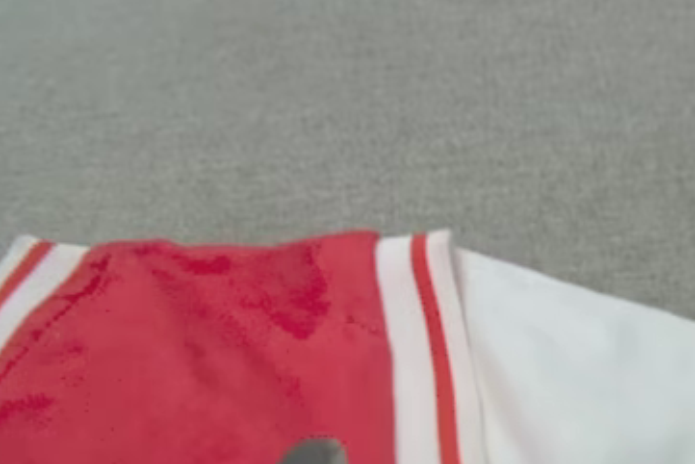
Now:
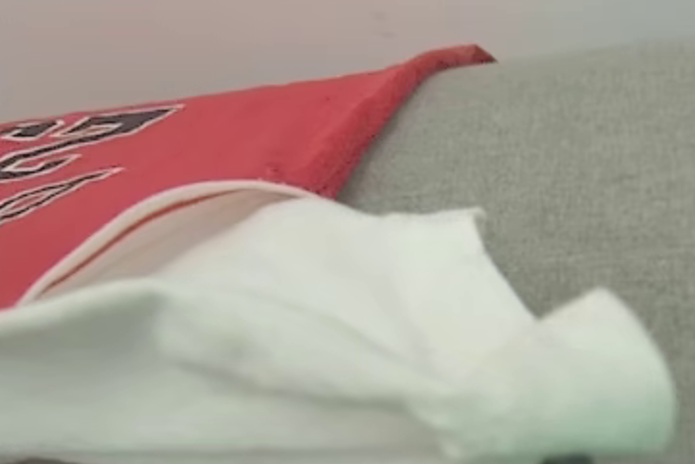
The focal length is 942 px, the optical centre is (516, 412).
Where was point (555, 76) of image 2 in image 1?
out of view
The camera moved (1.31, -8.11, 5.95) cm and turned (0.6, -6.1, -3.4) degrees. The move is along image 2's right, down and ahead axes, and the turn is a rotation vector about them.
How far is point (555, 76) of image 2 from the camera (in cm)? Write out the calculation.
In image 1: out of view, so can't triangulate
Depth ≈ 30.1 cm
